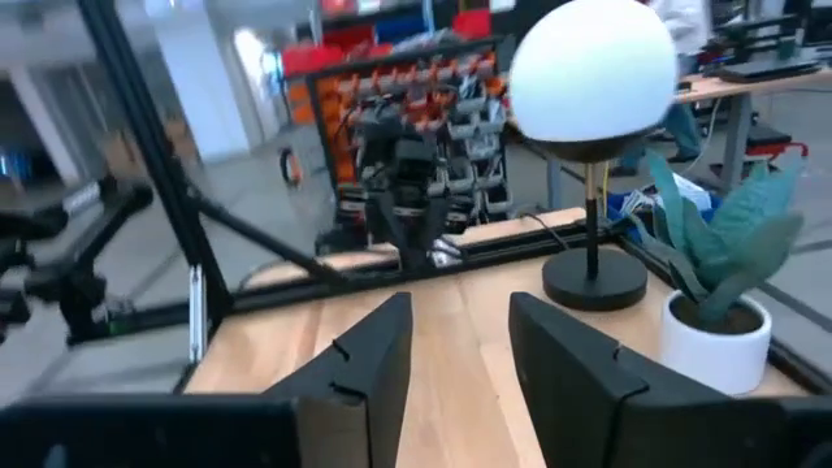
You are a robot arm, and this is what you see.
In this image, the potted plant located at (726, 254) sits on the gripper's right.
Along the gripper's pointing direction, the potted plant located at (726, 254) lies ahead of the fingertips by 25.9 centimeters.
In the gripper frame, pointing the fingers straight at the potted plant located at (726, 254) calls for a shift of 27.3 centimeters to the right and 9.4 centimeters down.
